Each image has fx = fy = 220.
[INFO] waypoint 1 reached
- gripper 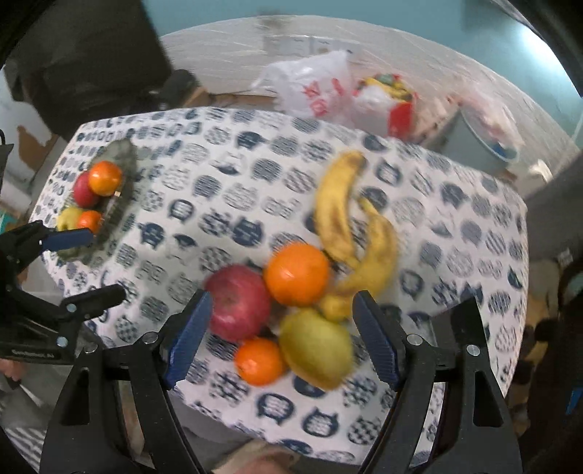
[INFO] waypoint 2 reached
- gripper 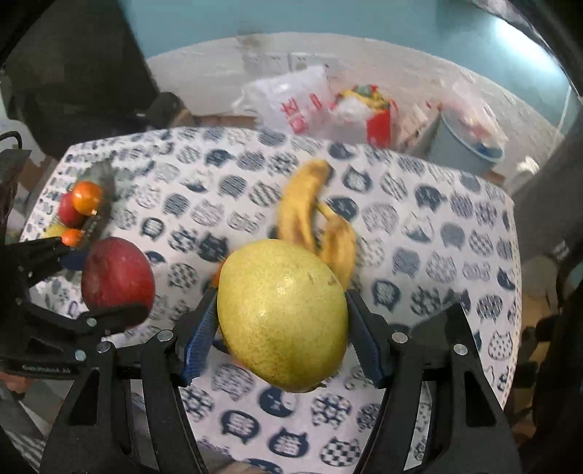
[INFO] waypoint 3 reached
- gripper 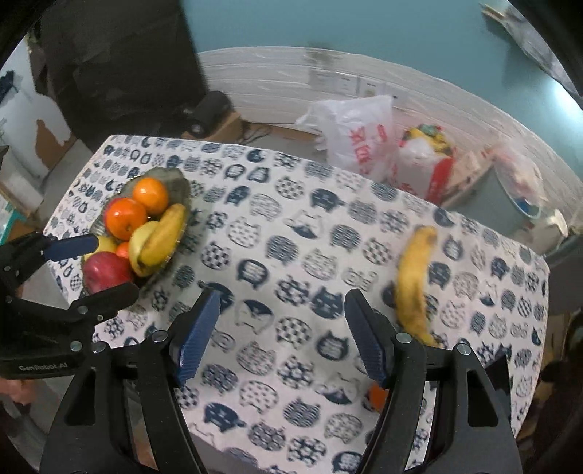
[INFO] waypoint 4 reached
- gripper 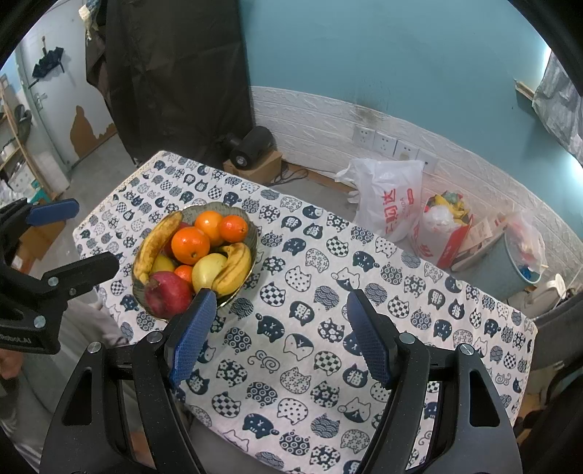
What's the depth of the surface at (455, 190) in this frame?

638 mm

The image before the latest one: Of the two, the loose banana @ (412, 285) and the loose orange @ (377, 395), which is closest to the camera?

The loose orange

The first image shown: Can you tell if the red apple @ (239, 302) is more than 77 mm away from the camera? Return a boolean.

True

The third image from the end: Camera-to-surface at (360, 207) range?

259 mm

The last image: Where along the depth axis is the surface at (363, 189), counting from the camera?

730 mm

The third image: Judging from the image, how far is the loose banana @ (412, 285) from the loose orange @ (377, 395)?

130 mm

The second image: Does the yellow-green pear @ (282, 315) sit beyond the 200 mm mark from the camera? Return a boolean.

False

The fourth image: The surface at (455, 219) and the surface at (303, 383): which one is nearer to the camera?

The surface at (303, 383)

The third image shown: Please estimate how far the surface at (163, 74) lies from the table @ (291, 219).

819 mm

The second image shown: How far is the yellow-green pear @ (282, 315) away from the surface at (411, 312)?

191 mm

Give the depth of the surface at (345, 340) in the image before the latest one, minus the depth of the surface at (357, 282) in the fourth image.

-116 mm

